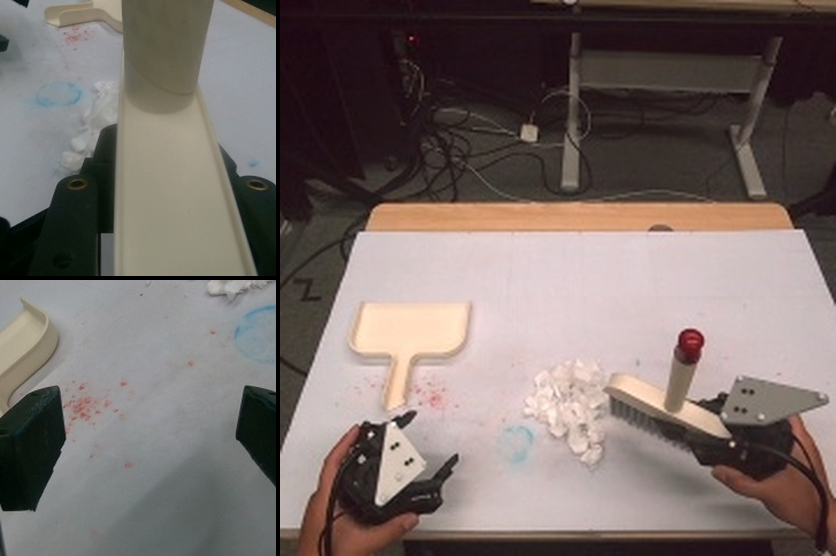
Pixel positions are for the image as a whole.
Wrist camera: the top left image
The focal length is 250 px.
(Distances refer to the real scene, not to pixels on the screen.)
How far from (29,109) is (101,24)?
214mm

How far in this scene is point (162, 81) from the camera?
0.301 ft

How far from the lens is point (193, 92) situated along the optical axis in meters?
0.101

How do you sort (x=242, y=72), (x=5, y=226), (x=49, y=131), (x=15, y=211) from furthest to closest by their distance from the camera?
1. (x=242, y=72)
2. (x=49, y=131)
3. (x=15, y=211)
4. (x=5, y=226)

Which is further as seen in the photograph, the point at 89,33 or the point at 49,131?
the point at 89,33

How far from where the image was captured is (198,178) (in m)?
0.075

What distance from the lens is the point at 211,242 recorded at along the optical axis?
0.062m

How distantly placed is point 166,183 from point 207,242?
19 mm

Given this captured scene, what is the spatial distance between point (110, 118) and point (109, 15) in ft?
0.689

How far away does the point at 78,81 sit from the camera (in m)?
0.292

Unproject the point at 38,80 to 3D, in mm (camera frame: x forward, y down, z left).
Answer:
(289, -68, 116)

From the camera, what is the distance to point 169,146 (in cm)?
8.3

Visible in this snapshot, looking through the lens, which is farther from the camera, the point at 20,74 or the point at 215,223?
the point at 20,74

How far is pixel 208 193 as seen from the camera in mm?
71

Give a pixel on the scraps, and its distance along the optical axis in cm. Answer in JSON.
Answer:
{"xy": [88, 129], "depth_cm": 23.8}

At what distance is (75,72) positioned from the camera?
0.305 meters

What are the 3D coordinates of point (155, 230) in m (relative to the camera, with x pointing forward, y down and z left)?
(0.064, 0.024, -0.005)

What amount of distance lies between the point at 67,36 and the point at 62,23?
1.23 inches
